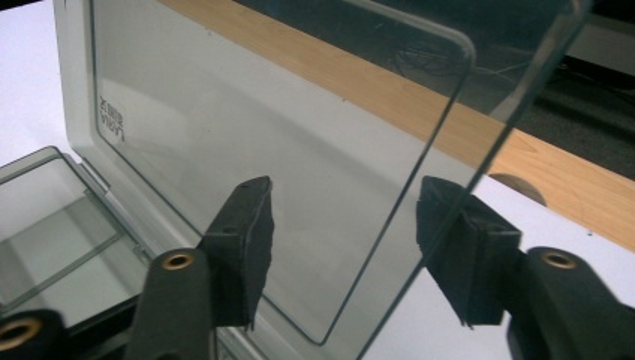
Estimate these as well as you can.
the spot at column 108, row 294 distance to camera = 170 mm
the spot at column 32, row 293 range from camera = 169 mm
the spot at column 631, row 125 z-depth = 1316 mm
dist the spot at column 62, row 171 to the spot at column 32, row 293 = 67 mm
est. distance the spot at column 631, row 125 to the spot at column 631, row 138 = 99 mm
